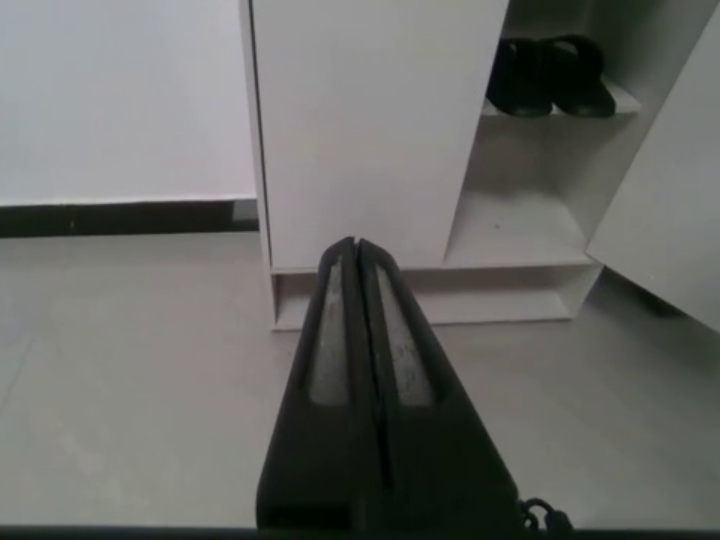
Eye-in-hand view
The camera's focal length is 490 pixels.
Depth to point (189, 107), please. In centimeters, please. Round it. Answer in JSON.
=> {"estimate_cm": 82}
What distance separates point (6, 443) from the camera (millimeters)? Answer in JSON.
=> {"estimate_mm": 661}
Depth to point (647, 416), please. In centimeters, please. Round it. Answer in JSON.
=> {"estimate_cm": 79}
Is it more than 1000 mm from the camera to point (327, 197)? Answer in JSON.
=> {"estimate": false}
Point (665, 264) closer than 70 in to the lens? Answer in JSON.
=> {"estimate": true}
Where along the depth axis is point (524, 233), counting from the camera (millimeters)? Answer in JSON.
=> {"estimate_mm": 837}
